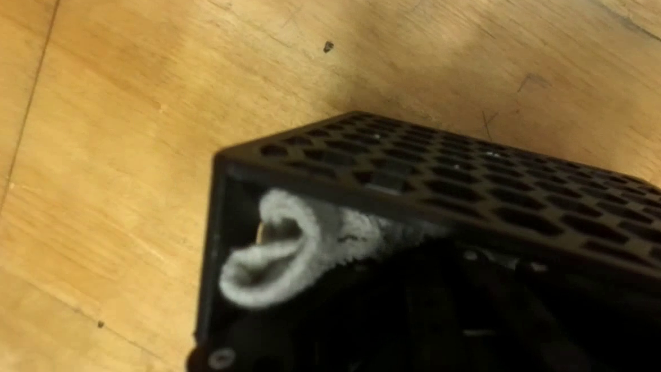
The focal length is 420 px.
Distance from point [303, 304] to point [403, 5]? Give it in cm. Return JSON. Answer: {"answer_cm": 15.7}
Quick one: point [303, 304] nearer the lens than point [34, 47]? Return JSON. Answer: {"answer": true}
Taking depth into account, what's the distance between point [68, 82] and point [34, 47]? Give it in cm. Return JSON. Answer: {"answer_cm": 2.6}
what is distance of point [60, 348] to the camera
Give it in cm. Return JSON. Answer: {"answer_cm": 29.6}
Are the camera and point [403, 5] separated by more than 12cm? Return JSON. Answer: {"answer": true}
